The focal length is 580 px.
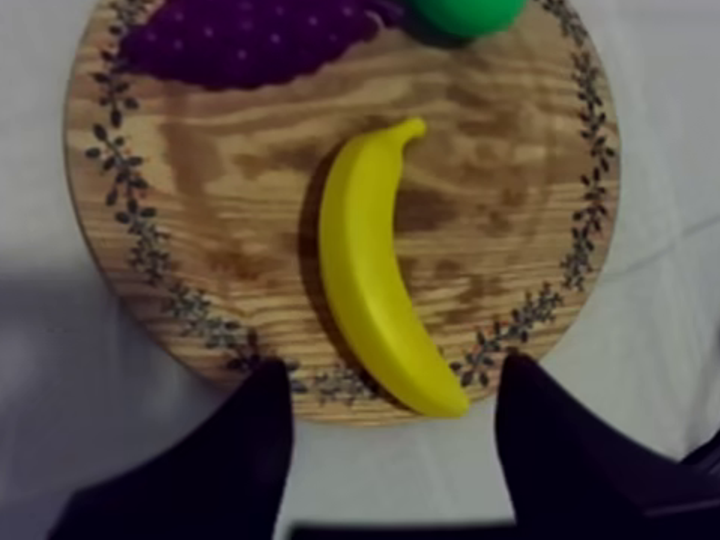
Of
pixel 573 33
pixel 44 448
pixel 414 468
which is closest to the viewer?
pixel 44 448

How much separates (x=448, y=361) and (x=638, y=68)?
0.28 m

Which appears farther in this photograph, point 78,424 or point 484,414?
point 484,414

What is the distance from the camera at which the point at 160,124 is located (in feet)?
0.90

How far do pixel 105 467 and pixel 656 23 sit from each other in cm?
50.3

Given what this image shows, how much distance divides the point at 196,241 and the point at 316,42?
0.371 feet

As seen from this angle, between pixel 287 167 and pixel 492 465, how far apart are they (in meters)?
0.20

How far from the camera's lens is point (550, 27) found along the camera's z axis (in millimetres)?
364

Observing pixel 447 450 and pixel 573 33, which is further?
pixel 573 33

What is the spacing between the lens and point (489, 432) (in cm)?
32.2

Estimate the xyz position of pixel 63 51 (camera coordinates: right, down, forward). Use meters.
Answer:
(-0.158, -0.115, 0.263)

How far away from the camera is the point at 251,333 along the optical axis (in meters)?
0.28

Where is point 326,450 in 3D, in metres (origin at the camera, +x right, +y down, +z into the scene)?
(-0.018, 0.094, 0.294)

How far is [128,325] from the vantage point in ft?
0.89

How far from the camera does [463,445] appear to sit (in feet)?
1.04

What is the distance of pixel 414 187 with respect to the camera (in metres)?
0.32

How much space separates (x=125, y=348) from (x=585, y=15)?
0.38m

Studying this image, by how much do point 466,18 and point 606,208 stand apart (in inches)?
5.86

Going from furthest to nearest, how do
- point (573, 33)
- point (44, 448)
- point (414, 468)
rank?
point (573, 33) → point (414, 468) → point (44, 448)

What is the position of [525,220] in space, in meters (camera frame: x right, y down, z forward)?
(0.098, -0.030, 0.337)

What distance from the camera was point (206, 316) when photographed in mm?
274

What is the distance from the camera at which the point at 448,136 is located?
335 mm

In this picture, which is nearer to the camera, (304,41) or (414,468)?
(304,41)
